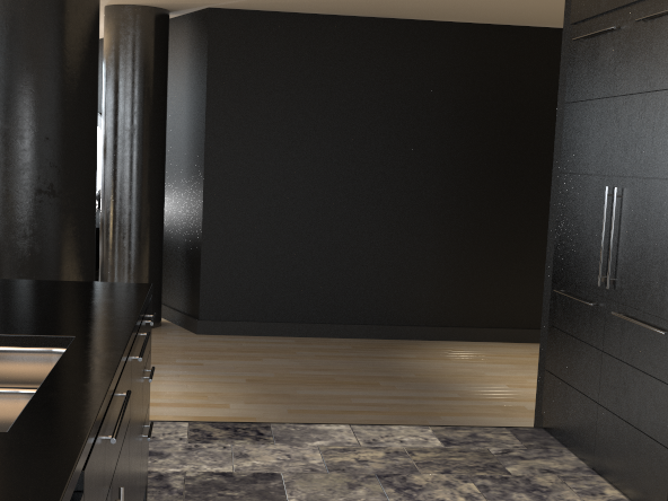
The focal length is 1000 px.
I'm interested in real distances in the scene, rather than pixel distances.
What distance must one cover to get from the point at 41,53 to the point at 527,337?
5.53 m

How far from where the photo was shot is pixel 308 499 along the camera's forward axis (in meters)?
3.87

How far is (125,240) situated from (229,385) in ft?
7.55

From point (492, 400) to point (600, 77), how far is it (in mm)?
2751

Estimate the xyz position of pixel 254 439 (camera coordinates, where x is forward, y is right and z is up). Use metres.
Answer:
(4.65, -0.37, -0.89)

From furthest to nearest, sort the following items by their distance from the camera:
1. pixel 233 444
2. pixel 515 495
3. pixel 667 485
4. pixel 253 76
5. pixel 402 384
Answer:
pixel 253 76
pixel 402 384
pixel 233 444
pixel 515 495
pixel 667 485

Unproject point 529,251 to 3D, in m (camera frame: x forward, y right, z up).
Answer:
(8.77, 1.71, -0.01)

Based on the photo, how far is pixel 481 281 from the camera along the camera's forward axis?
875 cm

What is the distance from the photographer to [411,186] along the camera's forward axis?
28.2 feet

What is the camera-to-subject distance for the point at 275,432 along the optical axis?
15.7 ft

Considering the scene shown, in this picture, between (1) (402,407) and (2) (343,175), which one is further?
(2) (343,175)

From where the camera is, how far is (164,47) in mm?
8474

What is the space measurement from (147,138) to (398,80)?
85.9 inches

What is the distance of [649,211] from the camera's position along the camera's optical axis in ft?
13.1

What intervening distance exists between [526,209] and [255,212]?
2.35m

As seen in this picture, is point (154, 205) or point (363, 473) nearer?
point (363, 473)

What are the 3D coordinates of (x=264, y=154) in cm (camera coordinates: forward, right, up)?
(840, -59, 81)

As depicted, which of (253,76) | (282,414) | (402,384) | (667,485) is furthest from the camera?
(253,76)

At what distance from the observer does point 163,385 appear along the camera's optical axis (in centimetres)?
657

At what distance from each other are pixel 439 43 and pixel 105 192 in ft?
10.2

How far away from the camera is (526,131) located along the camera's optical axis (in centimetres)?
866

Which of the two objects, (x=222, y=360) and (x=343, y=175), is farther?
(x=343, y=175)

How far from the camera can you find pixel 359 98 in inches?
333
